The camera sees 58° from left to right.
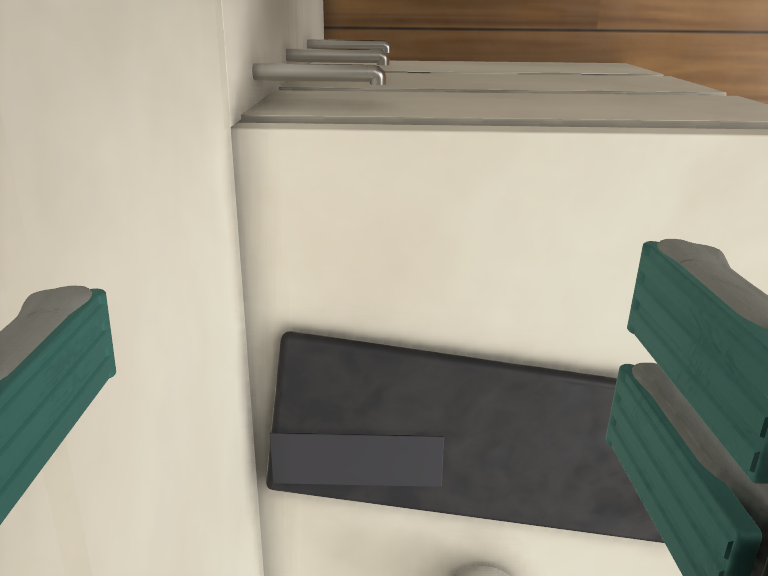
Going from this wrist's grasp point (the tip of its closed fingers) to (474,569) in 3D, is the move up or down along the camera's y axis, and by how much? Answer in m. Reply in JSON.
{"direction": "down", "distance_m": 0.291}

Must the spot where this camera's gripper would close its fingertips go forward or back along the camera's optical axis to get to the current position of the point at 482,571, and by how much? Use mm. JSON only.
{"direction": "forward", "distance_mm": 622}

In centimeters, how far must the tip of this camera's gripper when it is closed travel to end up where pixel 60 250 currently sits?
21.2

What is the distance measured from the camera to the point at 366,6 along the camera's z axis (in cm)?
127.3

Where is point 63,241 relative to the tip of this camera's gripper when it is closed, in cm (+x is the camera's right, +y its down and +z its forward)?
(-13.2, -3.3, 16.5)

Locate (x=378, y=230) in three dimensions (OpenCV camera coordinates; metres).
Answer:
(-0.005, -0.051, 0.619)

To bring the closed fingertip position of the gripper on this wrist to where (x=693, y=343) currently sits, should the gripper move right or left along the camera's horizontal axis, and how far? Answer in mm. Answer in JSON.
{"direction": "right", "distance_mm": 51}

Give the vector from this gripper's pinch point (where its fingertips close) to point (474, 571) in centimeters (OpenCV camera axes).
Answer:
(10.0, 29.3, 62.3)

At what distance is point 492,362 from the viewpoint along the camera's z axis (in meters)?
0.655

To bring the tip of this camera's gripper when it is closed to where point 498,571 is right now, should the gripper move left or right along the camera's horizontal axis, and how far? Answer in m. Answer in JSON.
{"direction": "right", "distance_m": 0.127}

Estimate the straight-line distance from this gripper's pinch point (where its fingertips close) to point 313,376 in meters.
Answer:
0.535

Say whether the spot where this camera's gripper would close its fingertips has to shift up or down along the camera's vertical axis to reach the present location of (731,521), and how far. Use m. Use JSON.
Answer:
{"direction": "down", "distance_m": 0.020}

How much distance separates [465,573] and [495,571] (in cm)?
3.2

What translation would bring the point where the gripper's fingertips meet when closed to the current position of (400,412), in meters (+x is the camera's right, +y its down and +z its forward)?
(0.019, 0.106, 0.540)

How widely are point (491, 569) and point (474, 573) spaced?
0.066ft

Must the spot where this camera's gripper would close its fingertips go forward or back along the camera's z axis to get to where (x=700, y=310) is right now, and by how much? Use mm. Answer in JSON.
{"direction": "back", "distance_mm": 23}

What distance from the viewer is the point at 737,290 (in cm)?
10.6

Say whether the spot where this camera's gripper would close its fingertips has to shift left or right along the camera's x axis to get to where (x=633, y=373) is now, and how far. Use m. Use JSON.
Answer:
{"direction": "right", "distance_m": 0.051}

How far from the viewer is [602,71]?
1.027 meters
